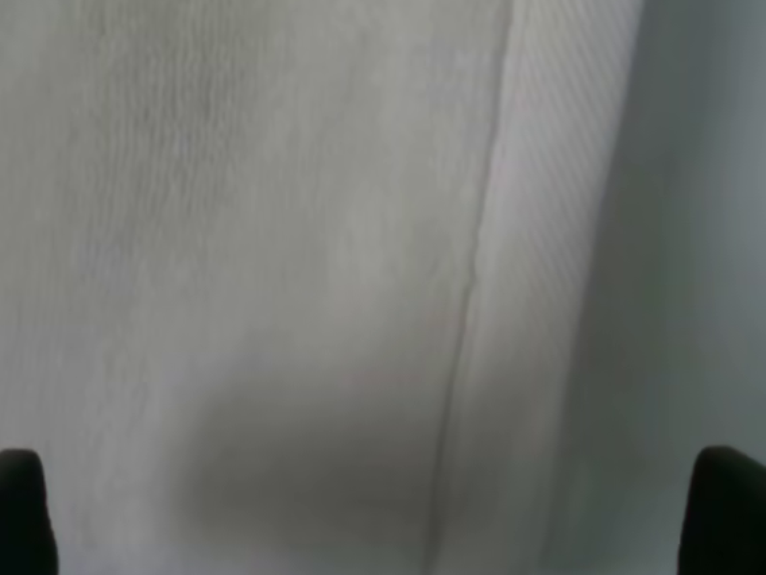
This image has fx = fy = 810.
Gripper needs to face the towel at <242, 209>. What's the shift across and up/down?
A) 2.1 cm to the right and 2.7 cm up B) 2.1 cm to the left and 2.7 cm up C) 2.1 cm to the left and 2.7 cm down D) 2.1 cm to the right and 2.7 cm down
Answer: B) 2.1 cm to the left and 2.7 cm up
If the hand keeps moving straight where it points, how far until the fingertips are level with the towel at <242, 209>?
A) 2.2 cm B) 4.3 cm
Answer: B) 4.3 cm
